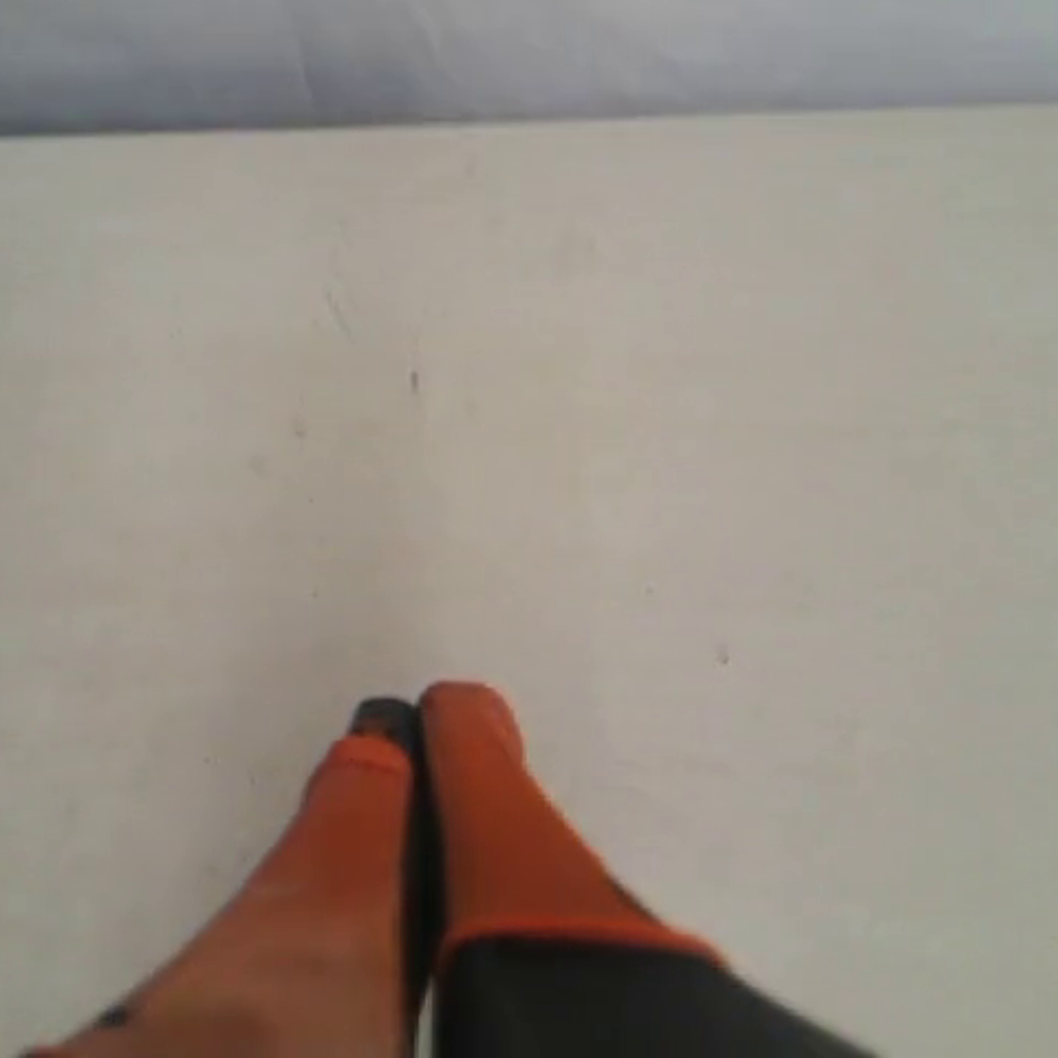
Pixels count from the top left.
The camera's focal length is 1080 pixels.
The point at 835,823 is 0 cm above the table.
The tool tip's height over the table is 28 cm.
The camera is 40 cm above the table.
